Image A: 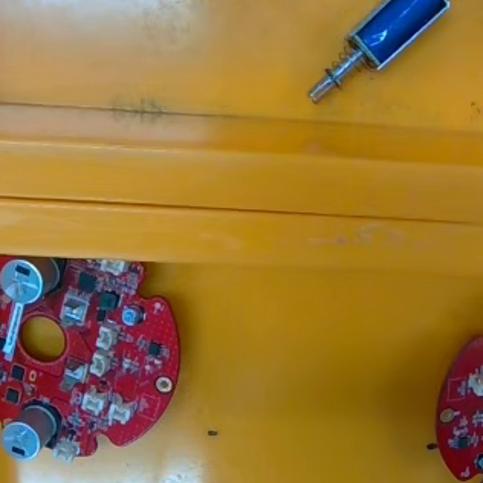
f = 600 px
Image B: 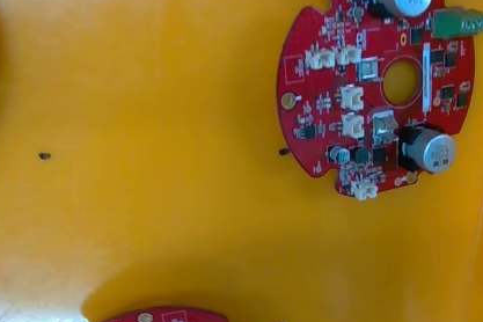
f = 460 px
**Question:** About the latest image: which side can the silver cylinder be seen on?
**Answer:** Right.

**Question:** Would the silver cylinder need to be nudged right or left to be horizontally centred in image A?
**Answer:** Right.

